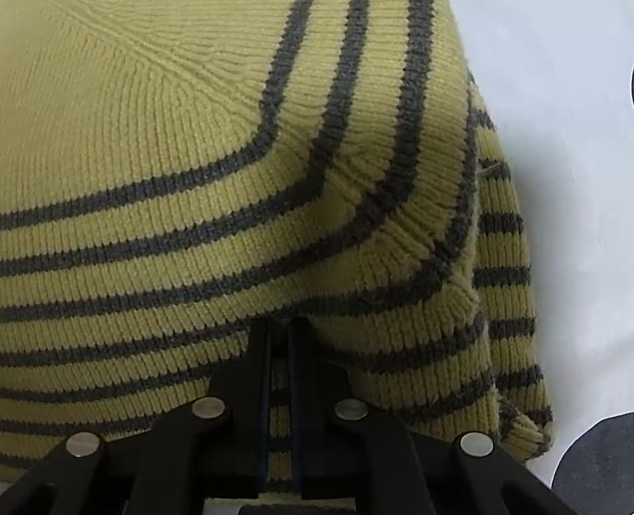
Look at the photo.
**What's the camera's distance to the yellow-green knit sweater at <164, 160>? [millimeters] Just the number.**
129

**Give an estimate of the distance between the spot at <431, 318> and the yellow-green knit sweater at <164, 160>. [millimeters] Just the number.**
99

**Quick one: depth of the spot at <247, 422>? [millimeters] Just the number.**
80

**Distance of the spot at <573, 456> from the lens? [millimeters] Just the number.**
132

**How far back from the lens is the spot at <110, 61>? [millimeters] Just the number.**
137

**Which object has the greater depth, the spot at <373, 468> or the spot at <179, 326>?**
spot at <179, 326>

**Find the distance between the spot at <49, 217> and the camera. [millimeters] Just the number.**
134

